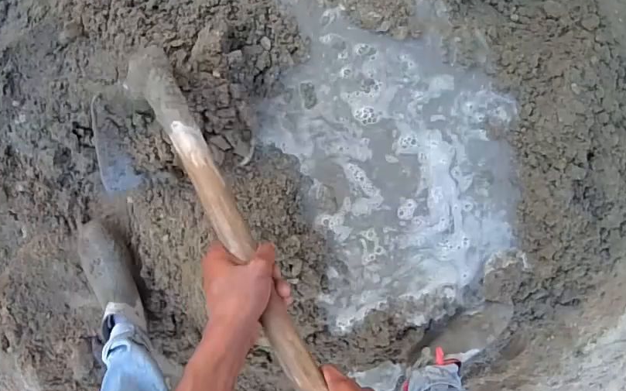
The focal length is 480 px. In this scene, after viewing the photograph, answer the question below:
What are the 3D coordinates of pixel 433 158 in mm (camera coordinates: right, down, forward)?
(215, -68, 834)

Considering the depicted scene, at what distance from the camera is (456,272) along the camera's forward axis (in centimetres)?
88.9

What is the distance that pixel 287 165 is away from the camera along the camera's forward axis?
2.642 feet

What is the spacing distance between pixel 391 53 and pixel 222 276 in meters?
0.504

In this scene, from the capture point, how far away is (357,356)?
3.139ft

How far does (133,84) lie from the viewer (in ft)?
2.045

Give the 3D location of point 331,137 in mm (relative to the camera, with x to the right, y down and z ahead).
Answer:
(31, -100, 817)

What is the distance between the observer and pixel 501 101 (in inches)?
32.00

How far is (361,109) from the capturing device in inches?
31.71

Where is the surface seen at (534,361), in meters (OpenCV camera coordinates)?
(0.556, 0.393, 1.038)

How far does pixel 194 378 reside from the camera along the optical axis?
39.0 cm

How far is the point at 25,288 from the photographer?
0.944 metres

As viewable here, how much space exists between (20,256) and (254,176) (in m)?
0.609

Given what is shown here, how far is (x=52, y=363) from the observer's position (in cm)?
97.7
